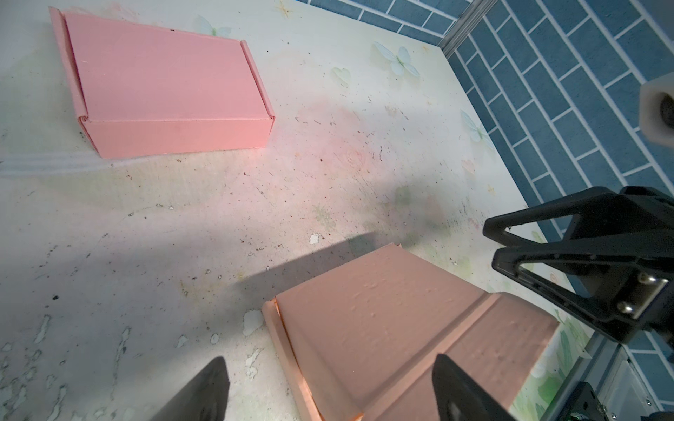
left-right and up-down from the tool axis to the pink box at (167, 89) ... 13.9 cm to the left and 9.8 cm up
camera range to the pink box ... 20.8 cm
